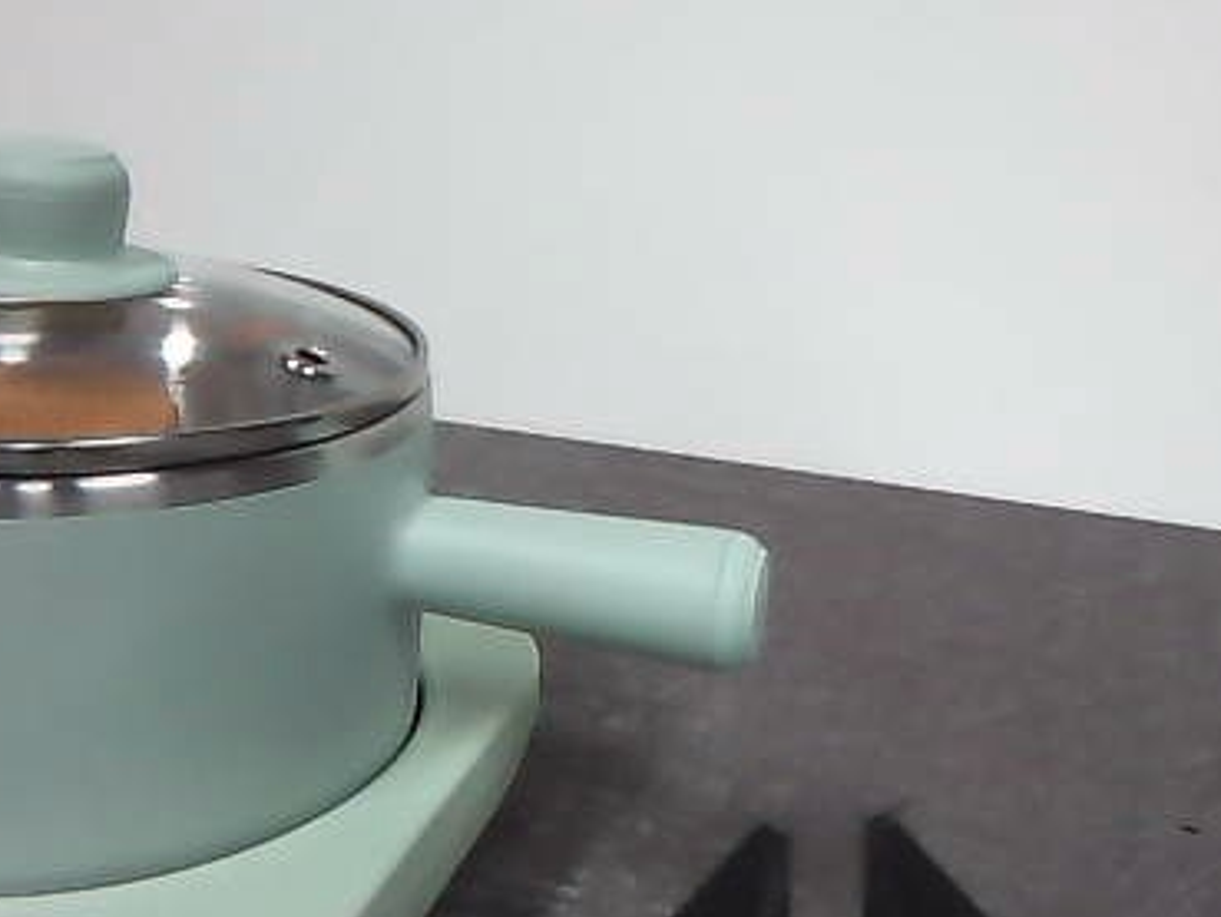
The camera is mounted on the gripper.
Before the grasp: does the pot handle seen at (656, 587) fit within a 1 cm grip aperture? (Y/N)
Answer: N
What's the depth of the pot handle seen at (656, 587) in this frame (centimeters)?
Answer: 32.1 cm
